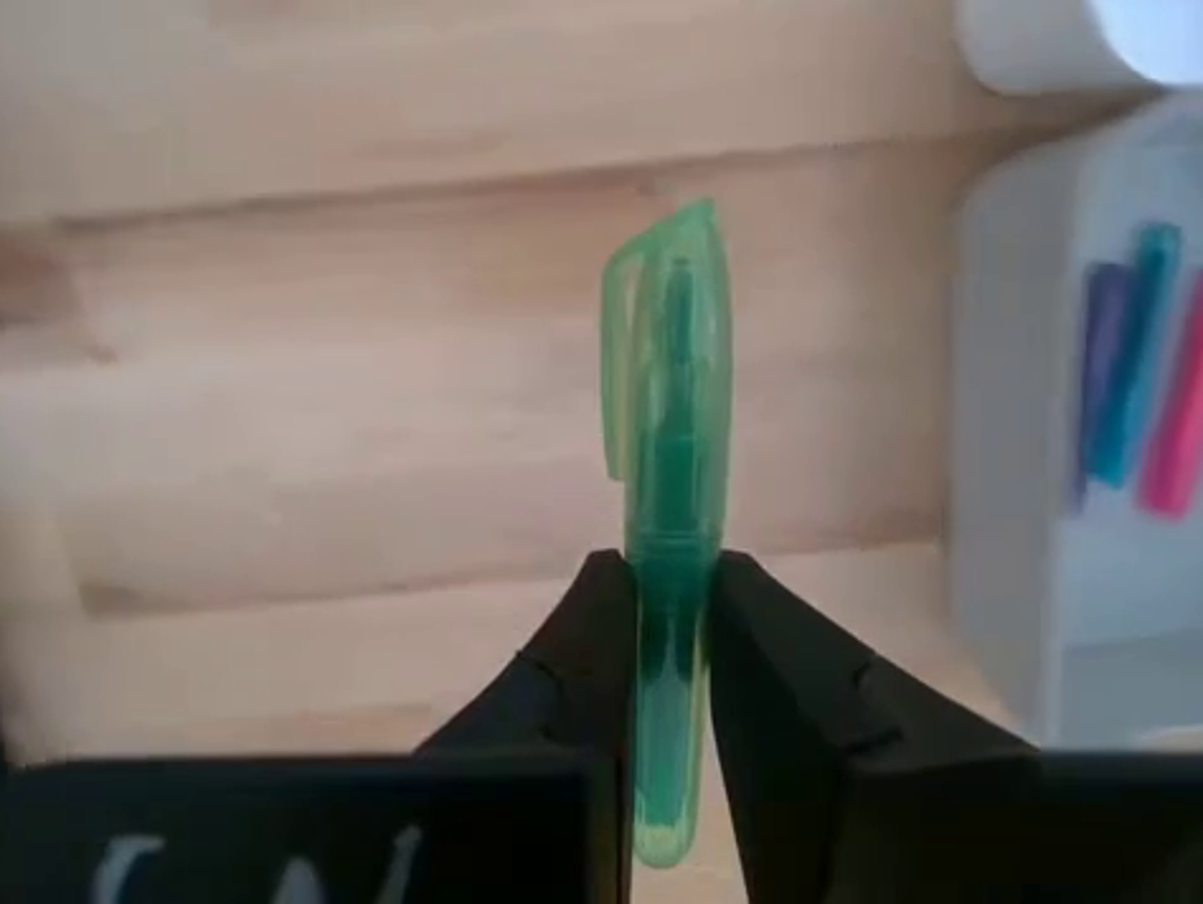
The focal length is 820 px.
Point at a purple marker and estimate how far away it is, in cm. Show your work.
Position in the image: (1110, 278)
Opposite edges: (1077, 509), (1111, 265)
Size in pixels = √((1111 - 1077)² + (509 - 265)²) = 246 px
Physical size ≈ 8.5 cm
Depth = focal length · physical size / size in pixels = 820 · 8.5 / 246 = 28.3 cm
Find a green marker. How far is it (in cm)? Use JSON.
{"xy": [663, 372], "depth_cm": 8.9}
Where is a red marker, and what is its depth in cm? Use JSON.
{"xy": [1178, 455], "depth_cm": 28.2}
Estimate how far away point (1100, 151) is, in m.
0.192
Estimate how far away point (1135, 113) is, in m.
0.185
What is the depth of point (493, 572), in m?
0.294
